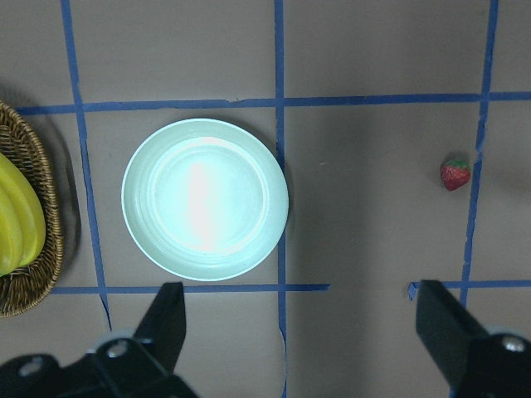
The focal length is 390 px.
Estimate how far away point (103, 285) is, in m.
0.509
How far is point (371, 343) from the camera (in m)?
0.527
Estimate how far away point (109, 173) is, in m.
0.472
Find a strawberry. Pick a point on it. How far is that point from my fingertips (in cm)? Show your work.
Where the fingertips would meet: at (300, 291), depth: about 15.9 cm
Strawberry: at (456, 170), depth: about 44.1 cm
Ahead = object depth - fingertip depth = 44.1 - 15.9 = 28.2 cm
Right of the fingertips: about 19.9 cm
Down from the fingertips: about -6.9 cm
Distance = sqrt(ahead^2 + right^2 + down^2) = sqrt(28.2^2 + 19.9^2 + (-6.9)^2) = 35.2 cm
